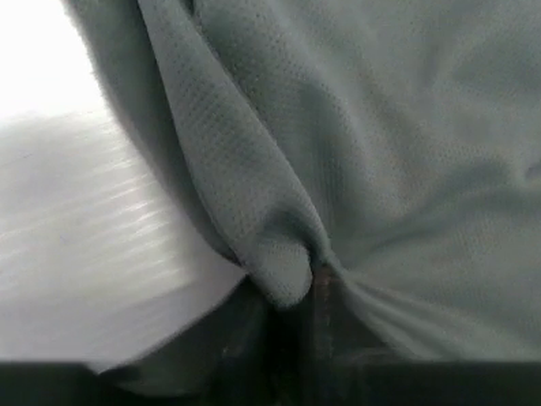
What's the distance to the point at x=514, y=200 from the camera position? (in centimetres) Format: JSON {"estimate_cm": 17}
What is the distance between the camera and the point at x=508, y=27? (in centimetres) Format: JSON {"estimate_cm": 16}
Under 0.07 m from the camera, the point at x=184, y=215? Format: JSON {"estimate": false}
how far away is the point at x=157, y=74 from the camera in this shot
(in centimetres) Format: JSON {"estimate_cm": 12}
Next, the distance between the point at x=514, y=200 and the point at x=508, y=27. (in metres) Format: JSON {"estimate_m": 0.06}
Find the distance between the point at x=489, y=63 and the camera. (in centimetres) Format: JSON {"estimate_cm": 16}
